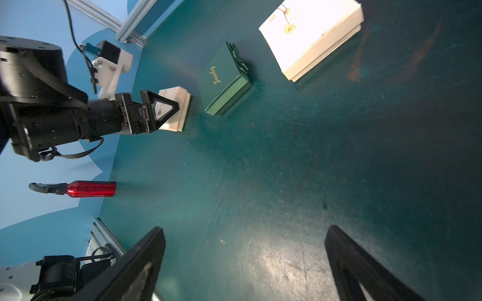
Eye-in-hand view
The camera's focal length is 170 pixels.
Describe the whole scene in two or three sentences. A dark green tabletop fills most of the view, with a green box and two cream boxes of different sizes near the top. A black robot arm reaches in from the left with its gripper by the smaller cream box, and a red fire extinguisher is visible beyond the table. Two dark gripper fingers show at the bottom edge.
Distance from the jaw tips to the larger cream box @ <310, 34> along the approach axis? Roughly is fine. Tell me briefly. Close to 15 cm.
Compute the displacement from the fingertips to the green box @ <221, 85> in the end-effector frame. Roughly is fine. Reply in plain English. Looks like 4 cm to the left, 5 cm up and 21 cm forward.
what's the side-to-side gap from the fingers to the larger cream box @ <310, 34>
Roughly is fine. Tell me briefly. Looks like 7 cm to the right.
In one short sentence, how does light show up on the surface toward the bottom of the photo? A soft, pale glare reflects off the dark surface near the bottom.
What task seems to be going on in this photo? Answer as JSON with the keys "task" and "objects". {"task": "robot handling boxes on a table", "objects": ["small cream box", "green box", "larger cream box"]}
